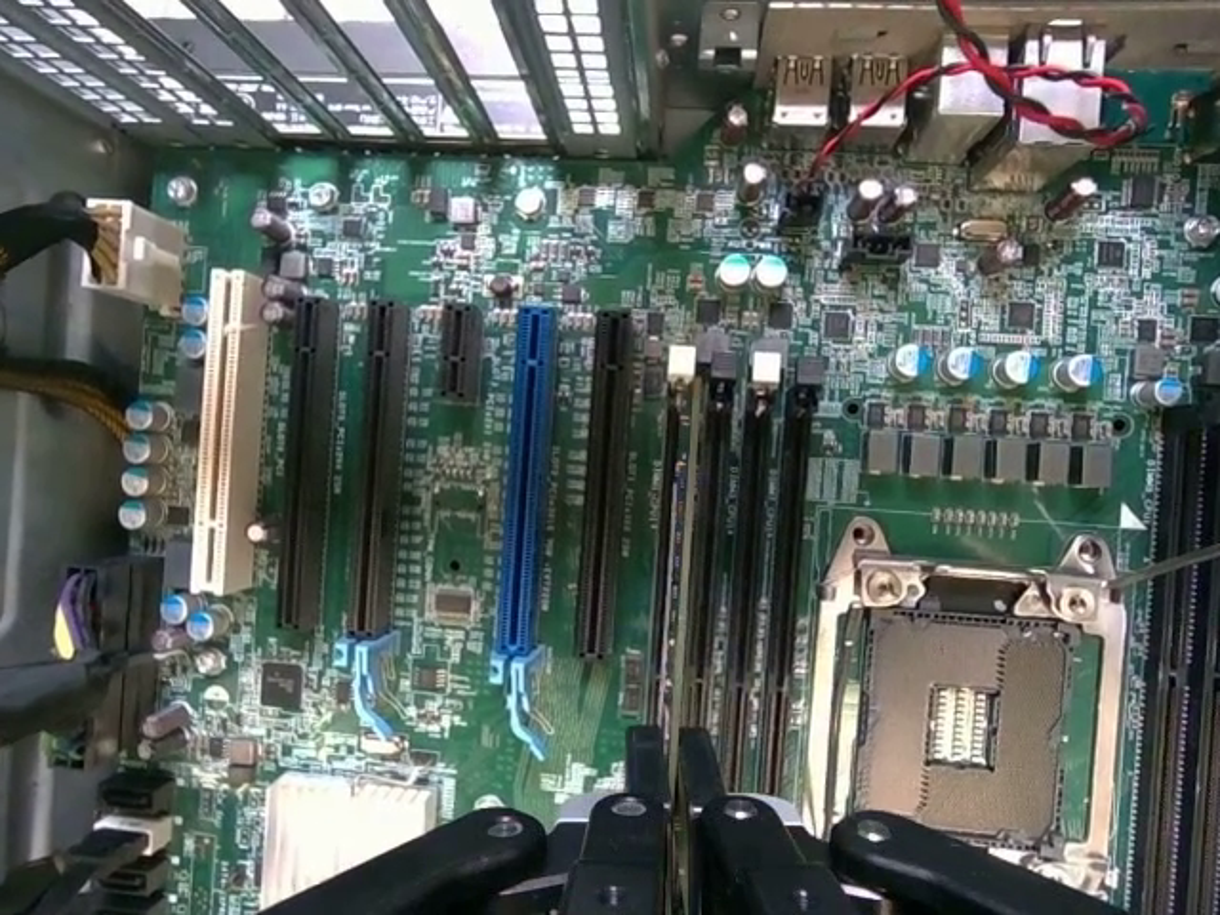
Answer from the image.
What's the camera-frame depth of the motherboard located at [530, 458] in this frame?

19.4 cm from the camera.

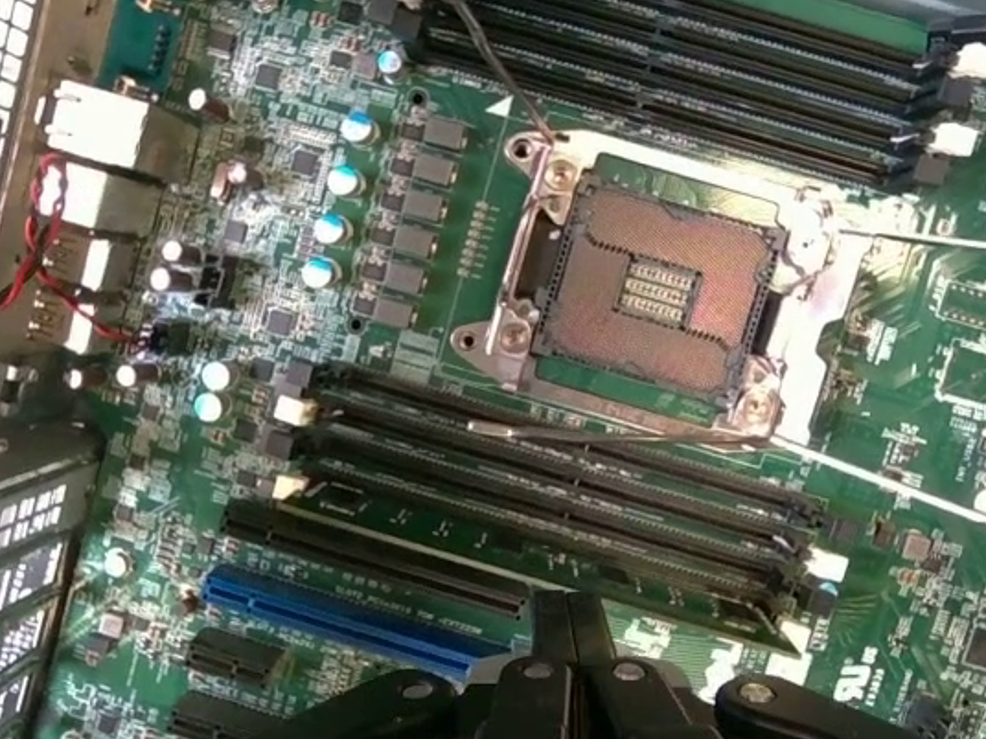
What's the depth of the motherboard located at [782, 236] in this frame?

19.9 cm from the camera.

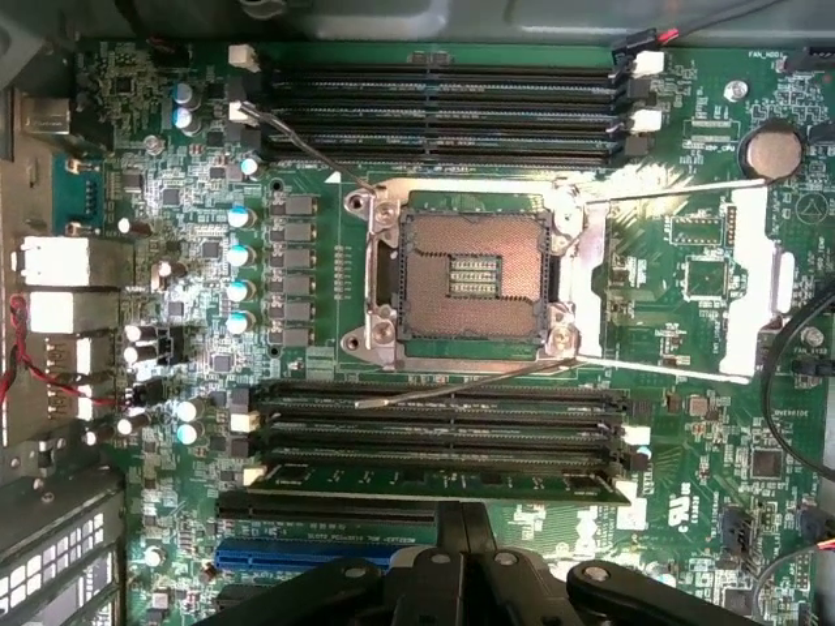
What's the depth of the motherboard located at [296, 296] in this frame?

20.8 cm from the camera.

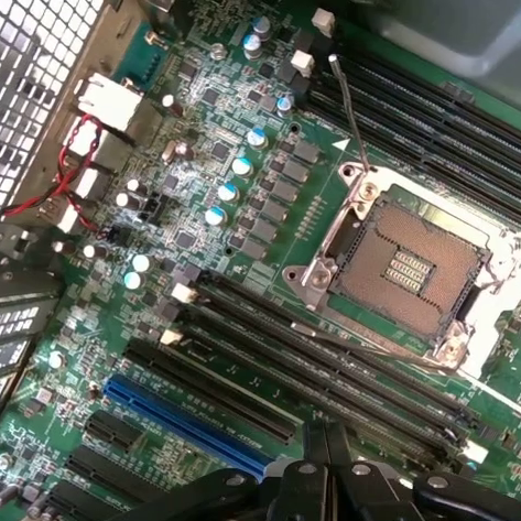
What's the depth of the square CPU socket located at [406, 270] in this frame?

20.7 cm from the camera.

